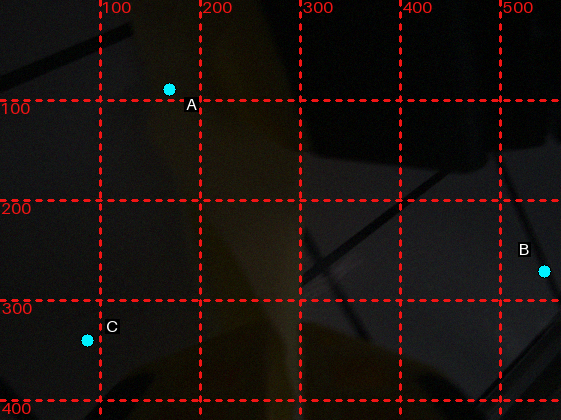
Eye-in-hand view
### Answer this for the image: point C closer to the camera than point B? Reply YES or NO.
YES

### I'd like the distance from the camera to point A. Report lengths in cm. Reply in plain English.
Close to 10.5 centimeters.

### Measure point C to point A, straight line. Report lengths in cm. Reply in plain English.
Close to 8.0 centimeters.

